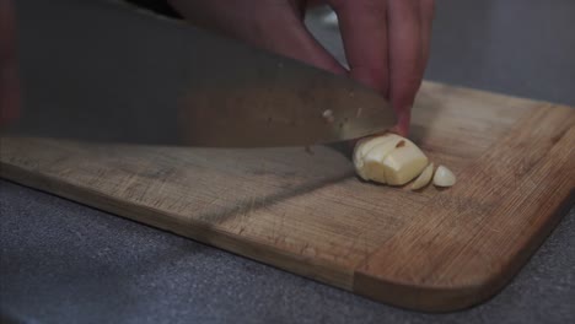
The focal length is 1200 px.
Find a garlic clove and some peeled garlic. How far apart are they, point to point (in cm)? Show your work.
Garlic clove: pixel (374, 156), depth ~ 45.6 cm
Peeled garlic: pixel (388, 160), depth ~ 45.5 cm
Difference in the image plane ~ 0.6 cm
Depth difference = 45.6 - 45.5 = 0.1 cm
Distance = sqrt(difference in the image plane**2 + depth difference**2) = sqrt(0.6**2 + 0.1**2) = 0.6 cm
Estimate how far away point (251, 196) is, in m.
0.451
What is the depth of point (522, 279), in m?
0.418
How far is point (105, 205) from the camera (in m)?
0.450
